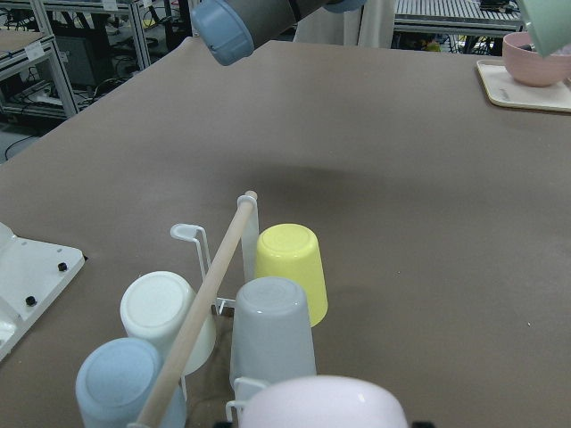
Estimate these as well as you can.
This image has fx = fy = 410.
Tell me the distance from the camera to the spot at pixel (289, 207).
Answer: I'd estimate 26.6 inches.
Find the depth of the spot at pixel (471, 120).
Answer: Close to 36.0 inches.
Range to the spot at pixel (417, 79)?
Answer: I'd say 43.5 inches.
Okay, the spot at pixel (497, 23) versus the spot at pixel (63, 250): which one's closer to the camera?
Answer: Going with the spot at pixel (63, 250).
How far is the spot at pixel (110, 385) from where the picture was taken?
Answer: Roughly 10.6 inches.
